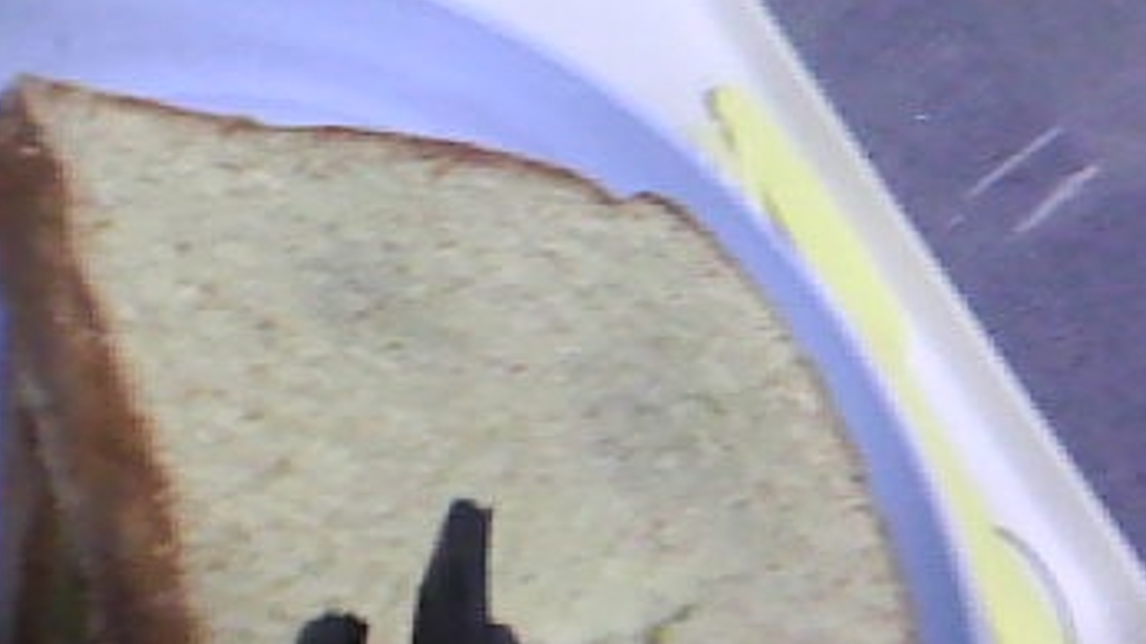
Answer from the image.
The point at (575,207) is 5.6 centimetres above the tabletop.
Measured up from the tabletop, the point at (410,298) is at 6.3 centimetres.
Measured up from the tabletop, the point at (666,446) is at 6.0 centimetres.
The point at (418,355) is 6.4 centimetres above the tabletop.
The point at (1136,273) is 0.0 centimetres above the tabletop.
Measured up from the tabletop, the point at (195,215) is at 6.3 centimetres.
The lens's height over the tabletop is 22.6 centimetres.
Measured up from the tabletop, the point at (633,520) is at 6.3 centimetres.
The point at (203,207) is 6.3 centimetres above the tabletop.
